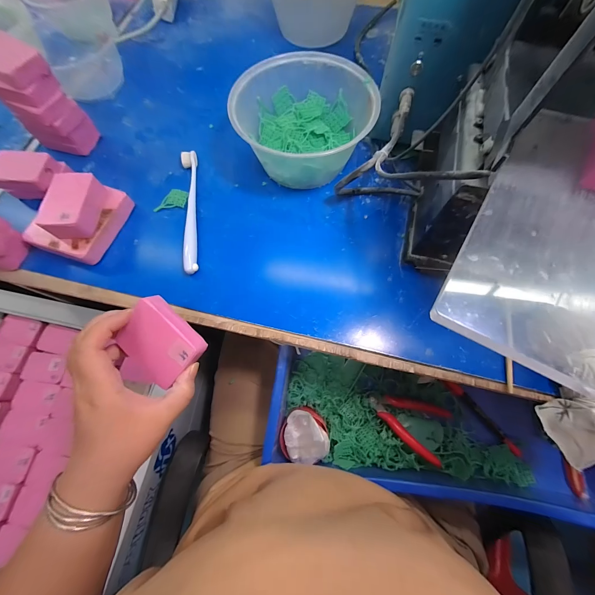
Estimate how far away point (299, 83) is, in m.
0.297
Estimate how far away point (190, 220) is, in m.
0.329
